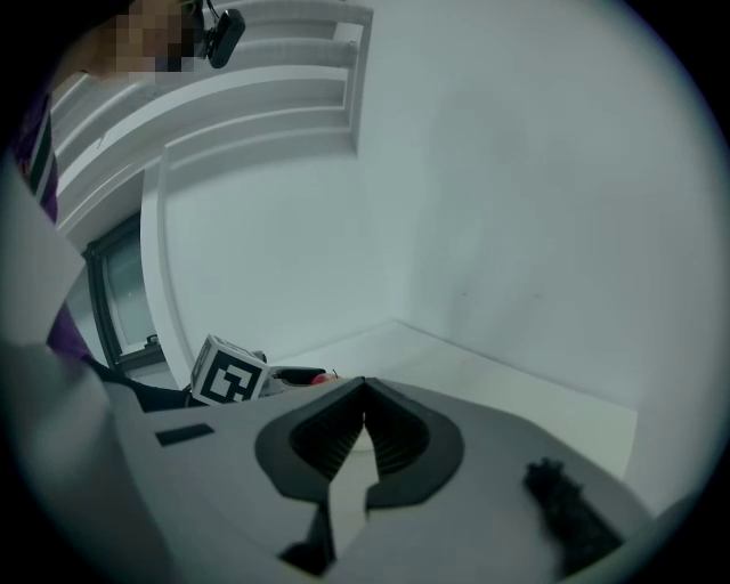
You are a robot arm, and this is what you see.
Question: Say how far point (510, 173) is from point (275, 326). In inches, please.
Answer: 32.2

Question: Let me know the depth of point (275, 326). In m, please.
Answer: 0.633

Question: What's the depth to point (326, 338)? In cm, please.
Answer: 70.3

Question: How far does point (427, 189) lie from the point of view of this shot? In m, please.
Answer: 0.406

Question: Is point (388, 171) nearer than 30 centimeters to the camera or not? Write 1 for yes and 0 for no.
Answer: 0

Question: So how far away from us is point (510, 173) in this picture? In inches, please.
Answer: 8.2

